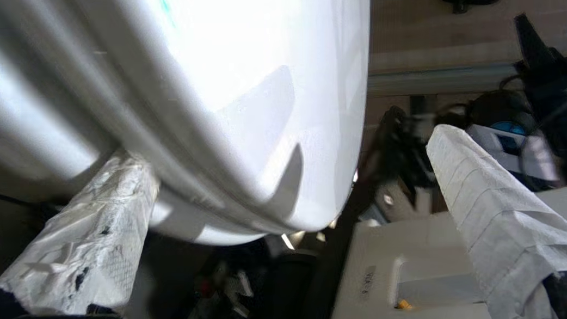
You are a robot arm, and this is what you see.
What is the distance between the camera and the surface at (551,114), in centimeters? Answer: about 48 cm
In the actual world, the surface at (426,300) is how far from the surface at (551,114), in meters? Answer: about 0.31 m
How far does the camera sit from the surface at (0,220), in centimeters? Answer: about 42 cm
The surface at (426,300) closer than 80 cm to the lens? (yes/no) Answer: yes
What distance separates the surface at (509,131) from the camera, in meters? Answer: about 0.51 m
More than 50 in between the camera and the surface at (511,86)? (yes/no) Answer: no
